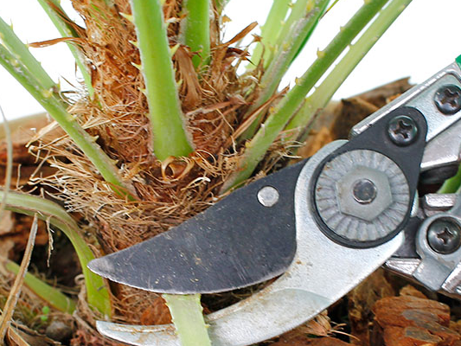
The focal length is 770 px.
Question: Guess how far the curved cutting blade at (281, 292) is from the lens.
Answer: The camera is 172 millimeters from the curved cutting blade at (281, 292).

